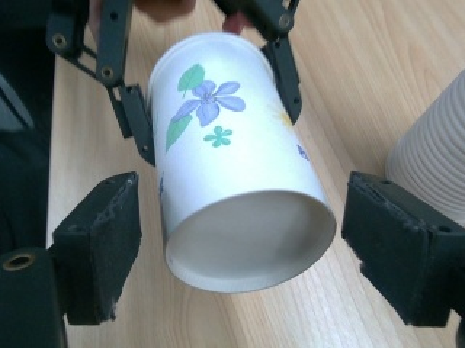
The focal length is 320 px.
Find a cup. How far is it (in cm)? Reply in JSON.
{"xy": [234, 166], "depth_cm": 9.5}
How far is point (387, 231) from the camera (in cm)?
7.8
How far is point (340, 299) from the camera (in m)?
0.198
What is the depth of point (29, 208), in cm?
27.1
